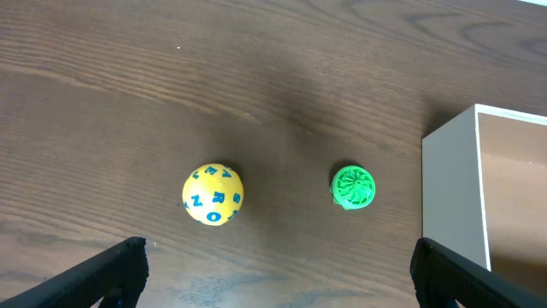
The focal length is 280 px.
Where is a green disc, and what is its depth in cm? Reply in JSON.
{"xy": [352, 186], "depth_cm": 32.6}
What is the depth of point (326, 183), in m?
0.36
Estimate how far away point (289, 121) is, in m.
0.38
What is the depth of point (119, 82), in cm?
38.1
